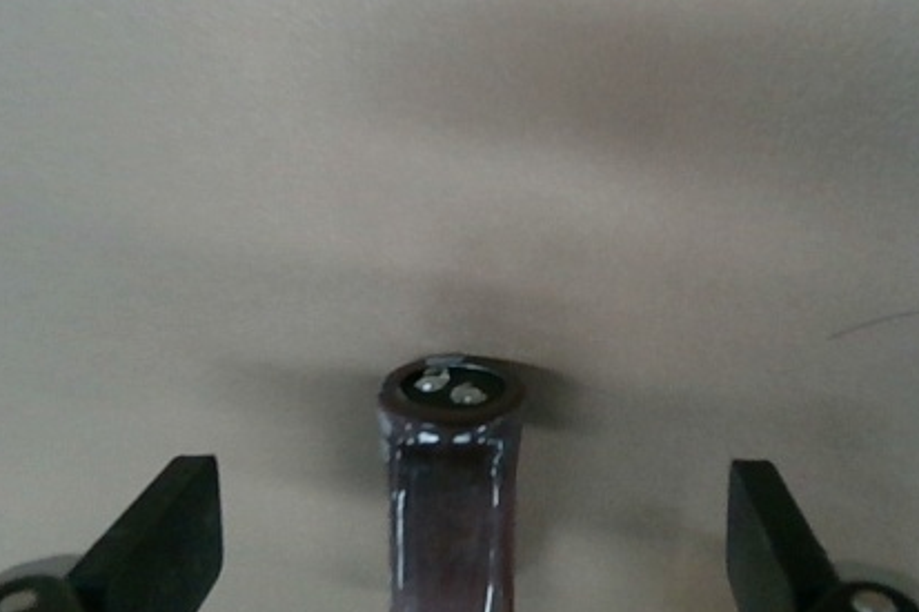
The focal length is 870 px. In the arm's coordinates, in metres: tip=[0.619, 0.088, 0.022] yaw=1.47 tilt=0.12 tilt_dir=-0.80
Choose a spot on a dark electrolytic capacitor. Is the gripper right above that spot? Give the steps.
Dark electrolytic capacitor: pixel (448, 410)
Going straight down, the gripper lands at: (475, 498)
Offset right in the image ≈ -0.006 m
Offset up in the image ≈ 0.017 m
Image right, in the arm's axes = (cos(yaw), sin(yaw)) = (cos(1.47), sin(1.47)) = (0.101, 0.995)
Image up, in the arm's axes = (-sin(yaw), cos(yaw)) = (-0.995, 0.101)
Move = offset right × image right + offset up × image up = -0.006 × (0.101, 0.995) + 0.017 × (-0.995, 0.101) = (-0.018, -0.004) m
Goal = tip + move = (0.619, 0.088) + (-0.018, -0.004) = (0.601, 0.084) m
Length of the move = √((-0.018)² + (-0.004)²) = 0.018 m
Lined up (within 0.02 m)? 0.018 < 0.02, so yes
